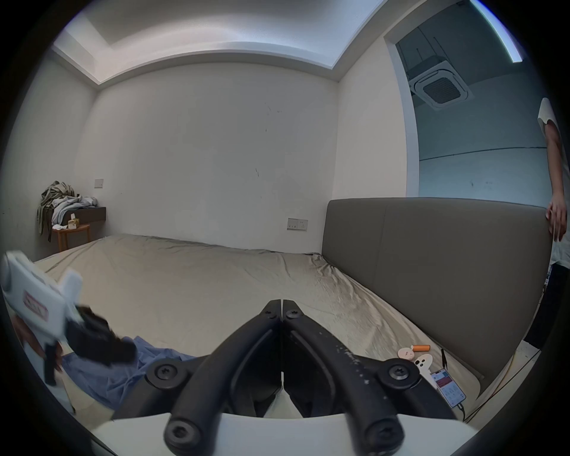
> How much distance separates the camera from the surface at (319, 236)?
151.1 cm
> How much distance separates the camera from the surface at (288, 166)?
138.4 cm
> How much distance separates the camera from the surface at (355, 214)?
99.4 cm
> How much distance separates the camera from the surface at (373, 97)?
84.4 cm
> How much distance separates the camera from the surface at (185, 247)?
117.1 cm
